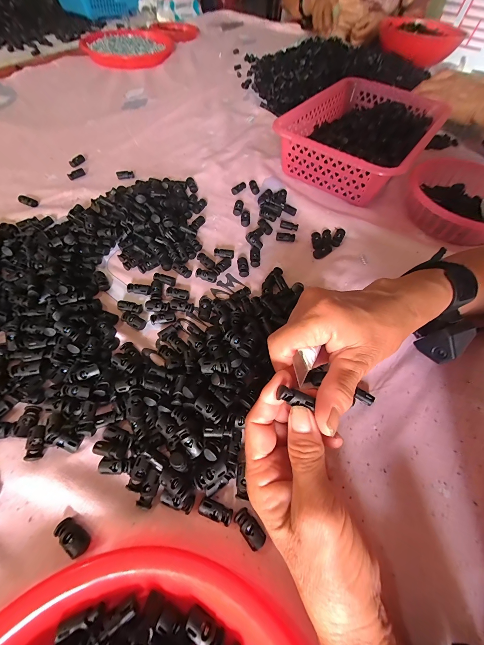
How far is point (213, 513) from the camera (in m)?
0.198
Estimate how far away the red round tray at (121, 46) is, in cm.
73.6
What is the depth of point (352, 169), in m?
0.421
